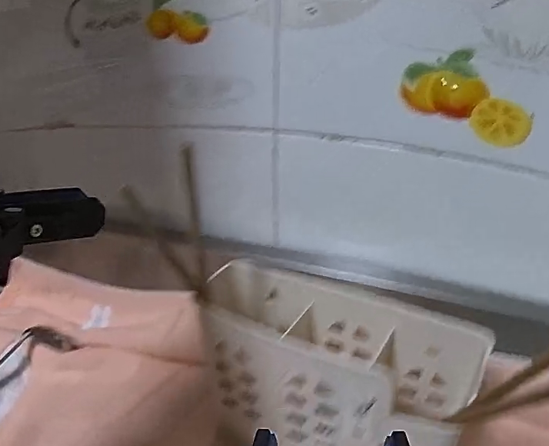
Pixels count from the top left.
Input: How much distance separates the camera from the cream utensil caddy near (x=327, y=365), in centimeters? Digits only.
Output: 26.2
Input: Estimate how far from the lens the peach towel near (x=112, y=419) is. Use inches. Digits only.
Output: 15.2
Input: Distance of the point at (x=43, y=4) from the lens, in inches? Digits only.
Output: 16.9
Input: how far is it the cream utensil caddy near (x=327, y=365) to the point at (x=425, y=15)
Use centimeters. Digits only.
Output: 25.0
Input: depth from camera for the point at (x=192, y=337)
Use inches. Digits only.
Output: 17.2
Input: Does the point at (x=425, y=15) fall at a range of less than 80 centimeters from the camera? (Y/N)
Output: Y
